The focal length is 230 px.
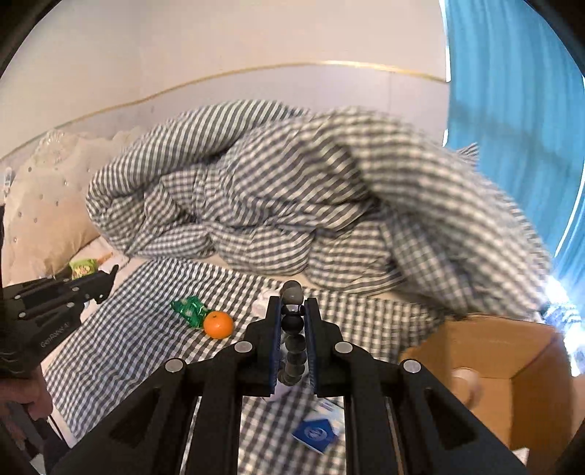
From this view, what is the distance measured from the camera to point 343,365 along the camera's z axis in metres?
0.069

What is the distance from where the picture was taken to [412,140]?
0.247m

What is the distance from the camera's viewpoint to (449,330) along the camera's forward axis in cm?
20.0

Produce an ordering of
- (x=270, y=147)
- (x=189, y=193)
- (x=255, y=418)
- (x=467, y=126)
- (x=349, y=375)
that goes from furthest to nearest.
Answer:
(x=467, y=126) > (x=189, y=193) > (x=270, y=147) > (x=255, y=418) > (x=349, y=375)

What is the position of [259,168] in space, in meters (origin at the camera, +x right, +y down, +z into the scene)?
(-0.059, -0.136, 0.384)

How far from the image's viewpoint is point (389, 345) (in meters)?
0.343

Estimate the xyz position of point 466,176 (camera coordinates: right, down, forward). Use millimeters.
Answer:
(221, -88, 216)

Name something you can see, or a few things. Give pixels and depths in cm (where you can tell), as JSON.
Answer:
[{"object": "box", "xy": [512, 365]}, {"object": "dark bead bracelet", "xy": [293, 348]}, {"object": "green wrapper", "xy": [188, 310], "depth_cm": 40.0}]

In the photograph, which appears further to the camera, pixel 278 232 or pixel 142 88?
pixel 142 88

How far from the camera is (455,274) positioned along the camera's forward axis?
10.14 inches

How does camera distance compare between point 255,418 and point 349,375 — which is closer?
point 349,375

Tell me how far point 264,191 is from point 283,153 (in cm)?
8.0

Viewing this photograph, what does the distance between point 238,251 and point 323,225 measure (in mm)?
213

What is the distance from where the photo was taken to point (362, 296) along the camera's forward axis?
0.429 meters

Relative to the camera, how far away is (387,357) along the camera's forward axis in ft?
1.061

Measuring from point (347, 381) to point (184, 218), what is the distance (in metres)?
0.640

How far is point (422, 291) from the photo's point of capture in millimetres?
323

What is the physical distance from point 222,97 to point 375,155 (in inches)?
49.55
